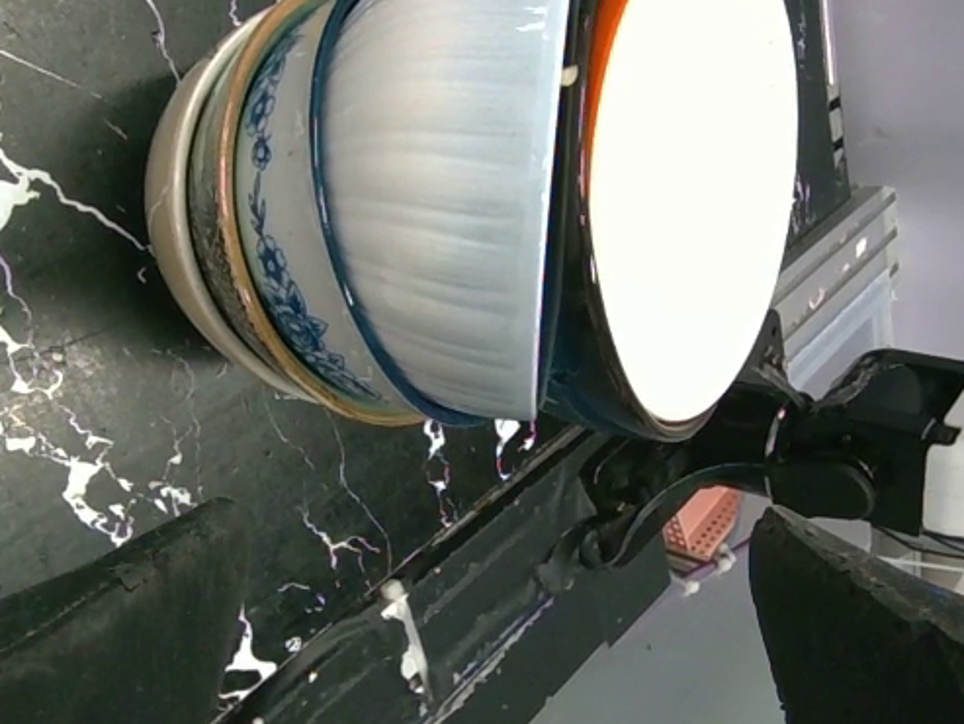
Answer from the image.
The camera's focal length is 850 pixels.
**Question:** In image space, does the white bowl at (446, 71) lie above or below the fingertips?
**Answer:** above

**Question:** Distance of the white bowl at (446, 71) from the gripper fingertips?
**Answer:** 0.085 metres

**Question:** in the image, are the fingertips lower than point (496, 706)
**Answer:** no

